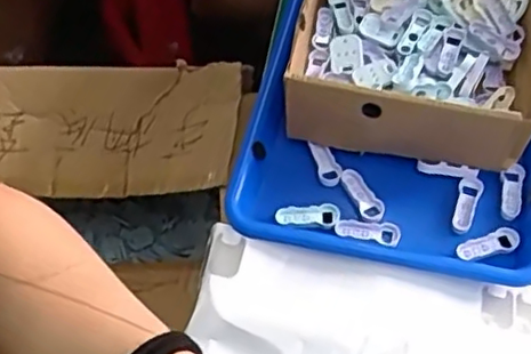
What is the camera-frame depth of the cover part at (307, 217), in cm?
57.4
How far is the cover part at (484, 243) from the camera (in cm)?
55.5
